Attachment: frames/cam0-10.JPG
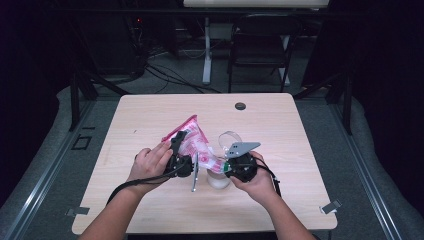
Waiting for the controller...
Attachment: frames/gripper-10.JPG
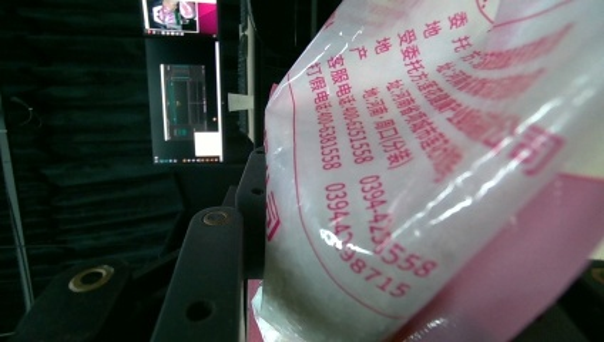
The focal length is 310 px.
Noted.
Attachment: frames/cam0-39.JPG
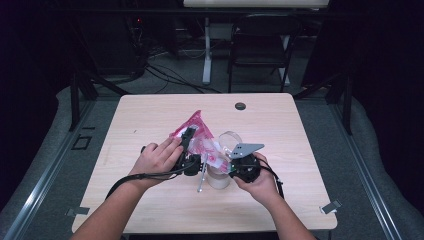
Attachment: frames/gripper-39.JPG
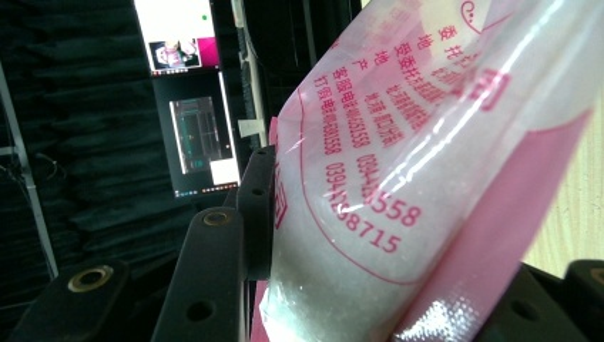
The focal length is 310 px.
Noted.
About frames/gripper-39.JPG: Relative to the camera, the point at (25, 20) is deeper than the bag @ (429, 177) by 2.01 meters.
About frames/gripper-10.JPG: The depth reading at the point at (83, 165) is 2.23 meters.
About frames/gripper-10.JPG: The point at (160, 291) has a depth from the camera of 0.07 meters.
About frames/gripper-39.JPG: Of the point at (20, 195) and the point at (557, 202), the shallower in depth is the point at (557, 202).
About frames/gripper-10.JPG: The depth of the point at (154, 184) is 2.31 meters.
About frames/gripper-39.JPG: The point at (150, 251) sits 2.38 meters from the camera.
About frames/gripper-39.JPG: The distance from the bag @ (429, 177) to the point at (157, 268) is 0.06 meters.
